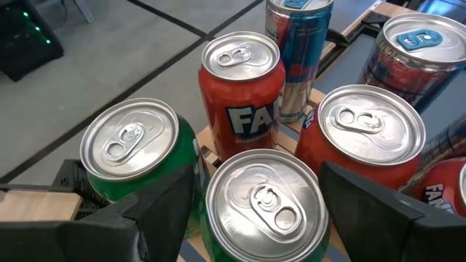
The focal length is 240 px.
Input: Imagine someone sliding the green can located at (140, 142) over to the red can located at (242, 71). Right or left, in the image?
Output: Right.
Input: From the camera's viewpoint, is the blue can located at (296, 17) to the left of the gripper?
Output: No.
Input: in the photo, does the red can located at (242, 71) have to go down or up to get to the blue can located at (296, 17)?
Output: Up.
